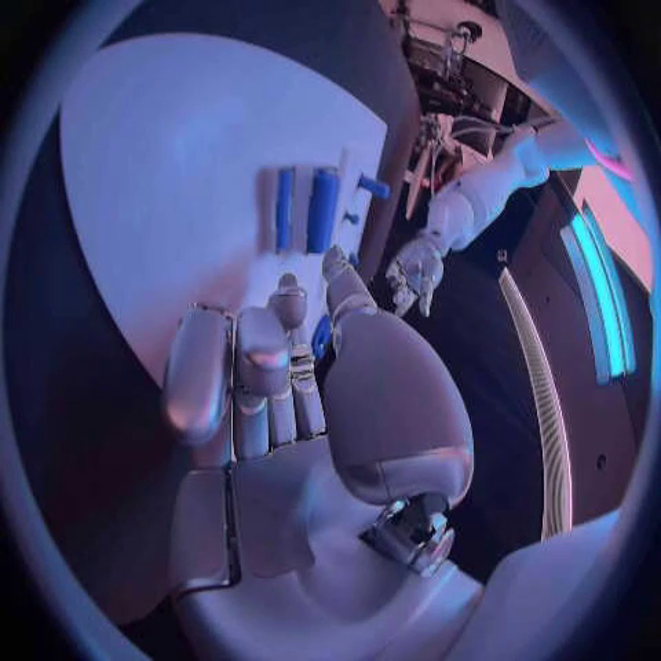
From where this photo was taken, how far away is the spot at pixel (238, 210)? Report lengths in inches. 4
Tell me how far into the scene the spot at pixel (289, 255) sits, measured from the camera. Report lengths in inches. 7
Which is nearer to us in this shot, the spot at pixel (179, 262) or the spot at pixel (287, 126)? spot at pixel (179, 262)
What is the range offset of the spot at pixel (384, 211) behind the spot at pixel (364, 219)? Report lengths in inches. 6
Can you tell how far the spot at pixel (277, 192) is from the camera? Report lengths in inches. 5
